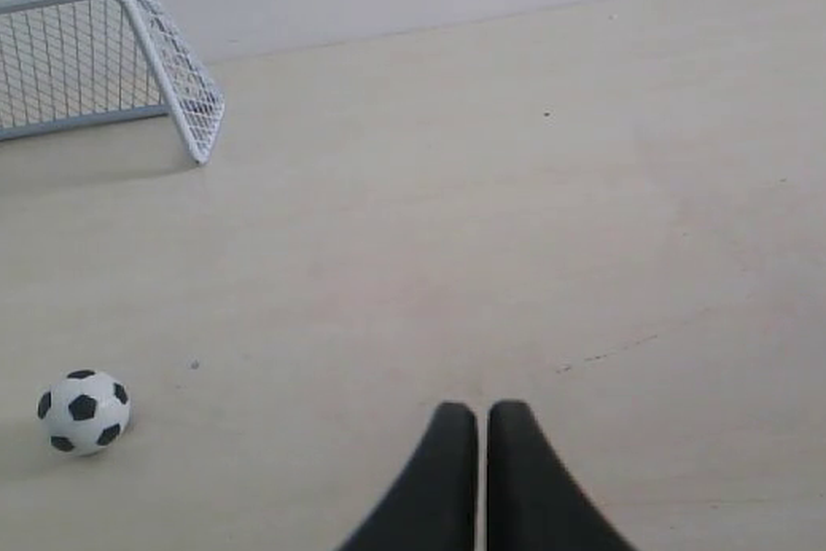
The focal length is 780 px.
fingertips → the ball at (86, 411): 26.5 centimetres.
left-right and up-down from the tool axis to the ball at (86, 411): 16.3 centimetres left / 10.4 centimetres down.
